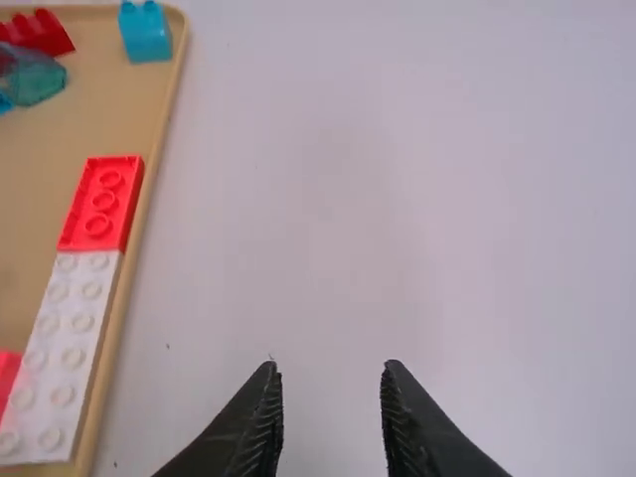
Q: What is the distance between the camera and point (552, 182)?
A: 243mm
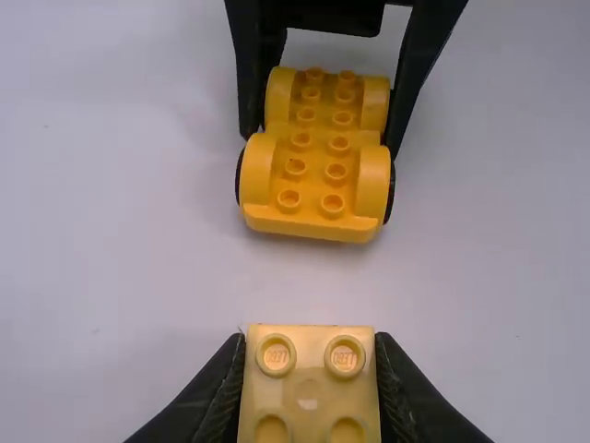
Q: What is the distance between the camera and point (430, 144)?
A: 186mm
